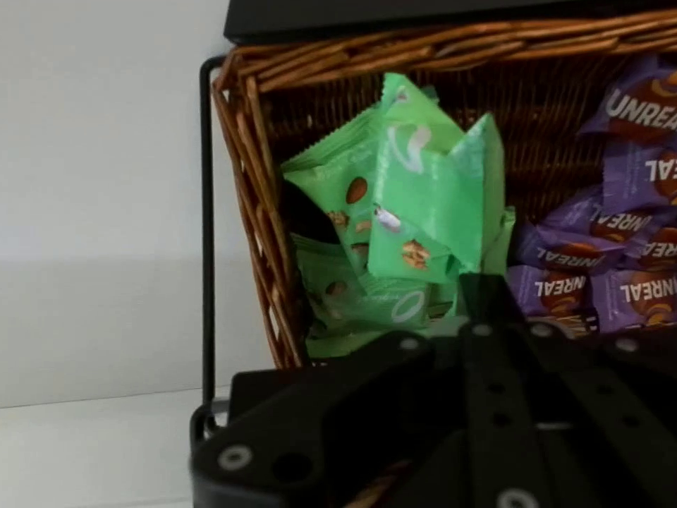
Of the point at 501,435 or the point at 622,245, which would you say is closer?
the point at 501,435

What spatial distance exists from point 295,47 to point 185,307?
28.9 cm

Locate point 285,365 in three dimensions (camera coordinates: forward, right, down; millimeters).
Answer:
(298, -29, 63)

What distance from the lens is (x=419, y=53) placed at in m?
0.208

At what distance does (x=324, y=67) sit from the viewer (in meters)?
0.216

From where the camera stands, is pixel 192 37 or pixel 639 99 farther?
pixel 192 37

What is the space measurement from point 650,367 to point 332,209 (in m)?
0.176

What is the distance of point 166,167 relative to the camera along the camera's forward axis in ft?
1.058

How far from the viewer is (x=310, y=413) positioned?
0.097 m

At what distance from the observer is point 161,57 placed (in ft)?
0.867

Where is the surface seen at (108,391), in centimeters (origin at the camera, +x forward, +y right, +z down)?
(57.6, -24.4, 14.7)

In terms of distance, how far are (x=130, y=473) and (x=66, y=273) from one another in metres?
0.236

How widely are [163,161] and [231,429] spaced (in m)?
0.254

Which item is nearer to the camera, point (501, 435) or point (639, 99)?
point (501, 435)

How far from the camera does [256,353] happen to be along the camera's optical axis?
0.515 m

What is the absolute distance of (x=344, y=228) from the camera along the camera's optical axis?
0.873 ft

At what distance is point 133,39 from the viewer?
0.841 feet
